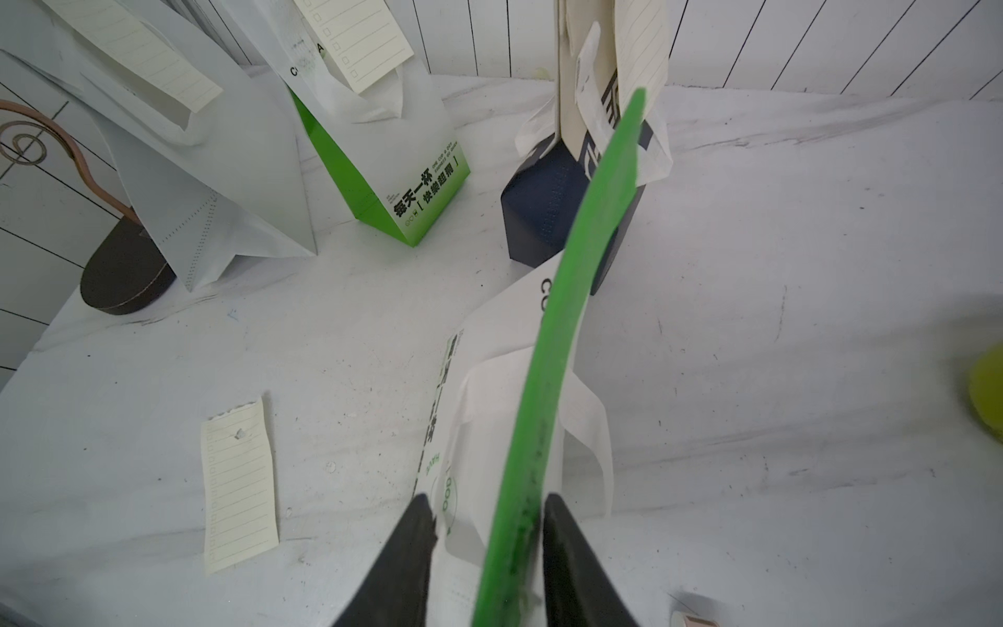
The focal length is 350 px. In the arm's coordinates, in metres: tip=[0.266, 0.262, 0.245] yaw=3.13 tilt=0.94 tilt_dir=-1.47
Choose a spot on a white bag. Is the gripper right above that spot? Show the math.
White bag: at (216, 179)
Spot straight below the gripper: (528, 507)
Error right in the image: about -0.266 m
Error up in the image: about 0.245 m
Image right, in the arm's axes = (cos(yaw), sin(yaw)) = (cos(3.13), sin(3.13)) = (-1.000, 0.012)
Image up, in the arm's axes = (-sin(yaw), cos(yaw)) = (-0.012, -1.000)
Move = error right * image right + error up * image up = -0.266 * (-1.000, 0.012) + 0.245 * (-0.012, -1.000) = (0.263, -0.248) m
Target = tip + move = (0.266, 0.262) + (0.263, -0.248) = (0.529, 0.014) m
Distance to move = sqrt(0.263^2 + (-0.248)^2) = 0.361 m
Lined up (within 0.02 m)? 0.361 >= 0.02, so no
